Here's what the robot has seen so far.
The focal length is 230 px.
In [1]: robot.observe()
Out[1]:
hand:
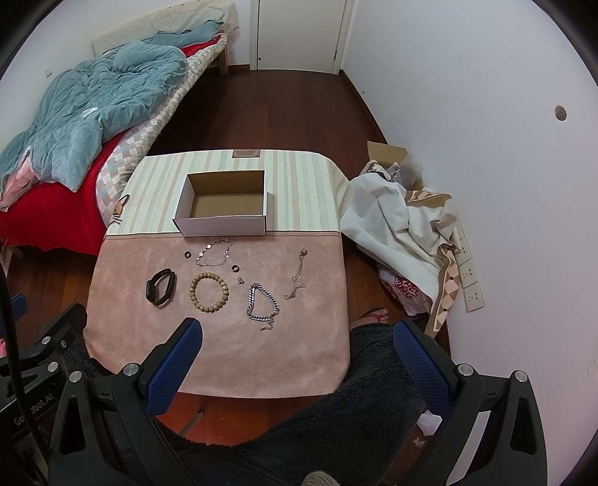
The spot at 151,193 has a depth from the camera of 0.496 meters.
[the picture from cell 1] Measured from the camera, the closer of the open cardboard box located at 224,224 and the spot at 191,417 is the open cardboard box located at 224,224.
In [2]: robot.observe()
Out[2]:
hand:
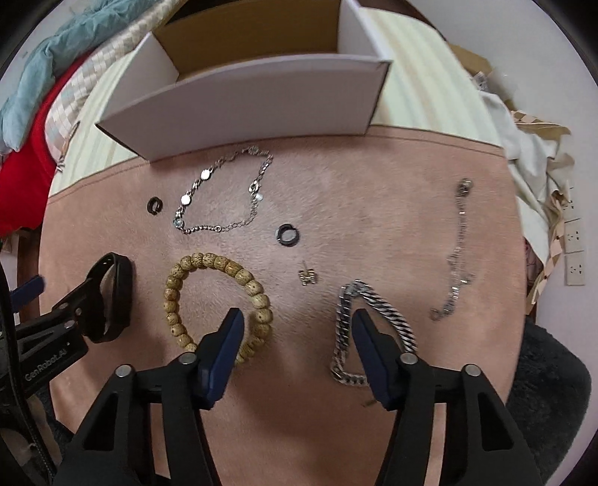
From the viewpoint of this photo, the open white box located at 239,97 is 0.106 meters away.
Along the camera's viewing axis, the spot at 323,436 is 0.125 meters out.
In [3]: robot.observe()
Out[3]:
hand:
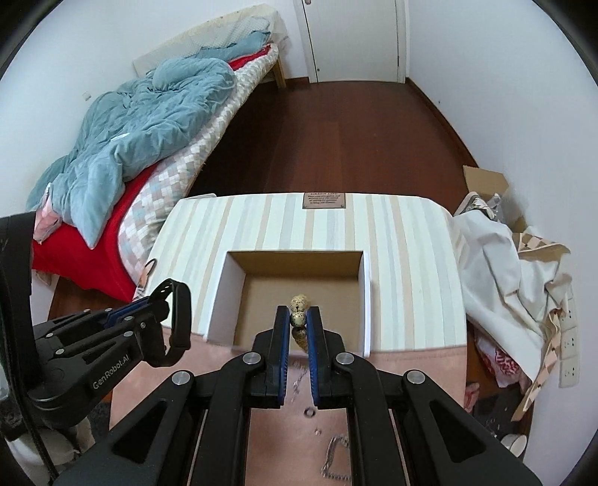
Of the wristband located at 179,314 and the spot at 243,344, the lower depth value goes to the wristband located at 179,314.
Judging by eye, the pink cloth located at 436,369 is 0.234 meters from the camera.
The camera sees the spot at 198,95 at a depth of 0.642 meters.
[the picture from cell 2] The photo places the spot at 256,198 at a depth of 0.147 meters.
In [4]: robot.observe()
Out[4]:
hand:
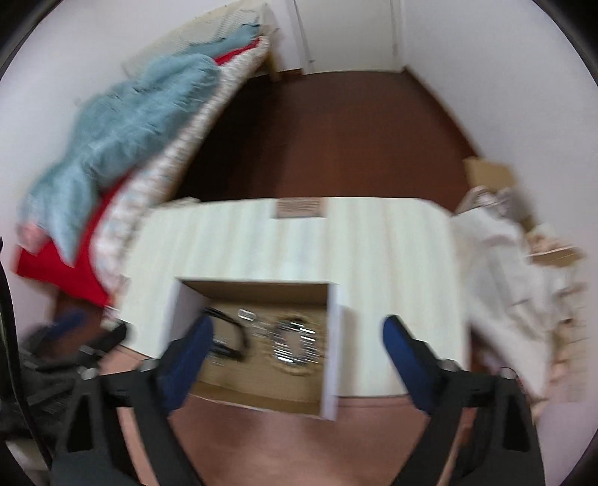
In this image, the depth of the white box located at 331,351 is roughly 0.172 meters.
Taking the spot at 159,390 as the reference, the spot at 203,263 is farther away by 0.266 meters.
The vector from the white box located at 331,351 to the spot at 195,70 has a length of 1.084 meters.
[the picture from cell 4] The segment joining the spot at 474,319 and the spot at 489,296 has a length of 0.075 meters.
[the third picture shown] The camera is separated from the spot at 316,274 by 0.323 meters.
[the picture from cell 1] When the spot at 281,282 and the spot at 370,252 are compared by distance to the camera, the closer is the spot at 281,282.
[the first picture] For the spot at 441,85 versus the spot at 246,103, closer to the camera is the spot at 441,85.
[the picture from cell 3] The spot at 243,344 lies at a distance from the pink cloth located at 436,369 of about 0.266 meters.
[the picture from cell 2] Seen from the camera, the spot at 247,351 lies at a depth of 0.135 meters.
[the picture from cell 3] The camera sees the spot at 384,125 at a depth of 1.240 meters.
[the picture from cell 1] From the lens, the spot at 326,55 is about 1.716 meters away.
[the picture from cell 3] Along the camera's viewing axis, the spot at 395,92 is 1.520 meters out.
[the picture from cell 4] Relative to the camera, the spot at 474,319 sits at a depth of 0.469 meters.
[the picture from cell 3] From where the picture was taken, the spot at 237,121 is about 1.547 meters away.
